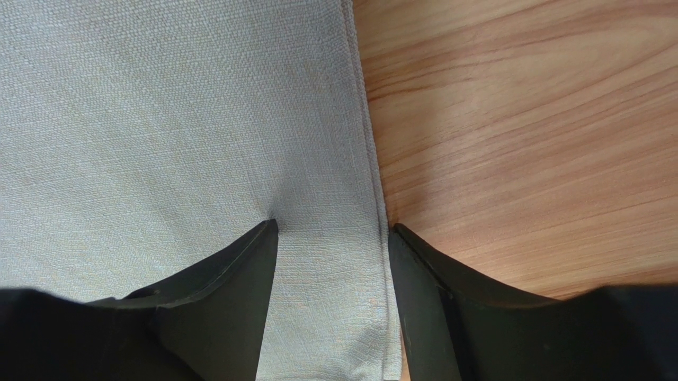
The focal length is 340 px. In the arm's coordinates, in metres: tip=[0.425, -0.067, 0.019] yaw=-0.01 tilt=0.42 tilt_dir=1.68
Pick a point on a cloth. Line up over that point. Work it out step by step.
Cloth: pixel (159, 119)
Spot straight below the gripper: (333, 224)
Error right in the image ≈ -0.067 m
Error up in the image ≈ 0.048 m
Image right, in the arm's axes = (cos(yaw), sin(yaw)) = (cos(-0.01), sin(-0.01)) = (1.000, -0.010)
Image up, in the arm's axes = (-sin(yaw), cos(yaw)) = (0.010, 1.000)
Move = error right × image right + error up × image up = -0.067 × (1.000, -0.010) + 0.048 × (0.010, 1.000) = (-0.067, 0.049) m
Goal = tip + move = (0.425, -0.067) + (-0.067, 0.049) = (0.358, -0.018) m
Length of the move = √((-0.067)² + 0.049²) = 0.083 m
Lined up already (within 0.02 m)? 0.083 ≥ 0.02, so no
